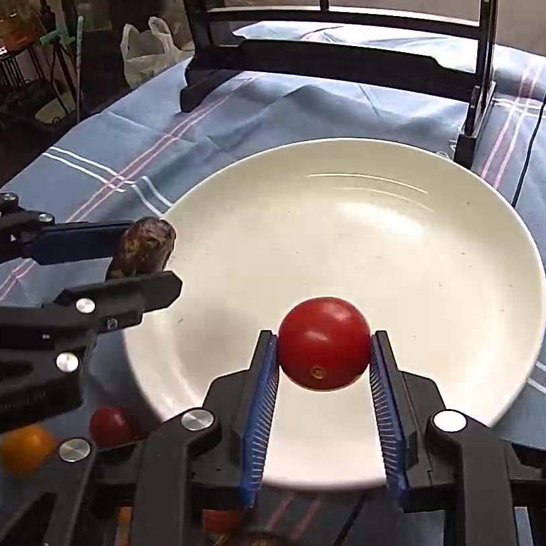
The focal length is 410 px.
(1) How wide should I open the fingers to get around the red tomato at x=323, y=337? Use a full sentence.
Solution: To grasp the red tomato at x=323, y=337, the gripper must open about 2.7 cm.
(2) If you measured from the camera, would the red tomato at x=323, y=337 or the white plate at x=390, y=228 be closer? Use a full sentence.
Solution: When the red tomato at x=323, y=337 and the white plate at x=390, y=228 are compared by distance to the camera, the closer is the red tomato.
